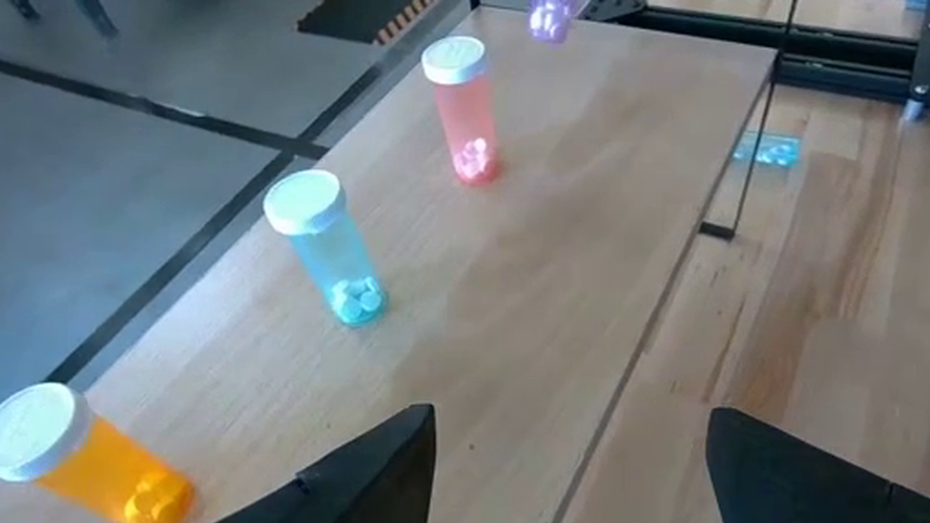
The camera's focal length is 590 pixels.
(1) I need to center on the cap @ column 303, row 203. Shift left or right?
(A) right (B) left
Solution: B
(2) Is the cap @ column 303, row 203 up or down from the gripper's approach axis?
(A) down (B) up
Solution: B
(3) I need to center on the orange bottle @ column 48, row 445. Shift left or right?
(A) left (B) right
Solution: A
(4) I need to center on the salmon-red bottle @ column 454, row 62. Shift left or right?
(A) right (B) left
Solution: B
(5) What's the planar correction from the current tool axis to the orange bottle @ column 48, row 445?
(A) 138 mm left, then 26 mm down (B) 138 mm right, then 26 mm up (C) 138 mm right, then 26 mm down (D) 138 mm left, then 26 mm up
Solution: A
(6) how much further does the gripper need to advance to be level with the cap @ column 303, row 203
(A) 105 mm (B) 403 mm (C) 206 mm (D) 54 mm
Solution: A
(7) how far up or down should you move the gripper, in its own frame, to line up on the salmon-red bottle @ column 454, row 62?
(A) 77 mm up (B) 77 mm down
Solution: A
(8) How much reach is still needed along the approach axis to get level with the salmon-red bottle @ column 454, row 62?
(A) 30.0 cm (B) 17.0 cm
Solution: B
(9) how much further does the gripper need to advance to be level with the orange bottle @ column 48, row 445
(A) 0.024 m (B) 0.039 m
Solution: B
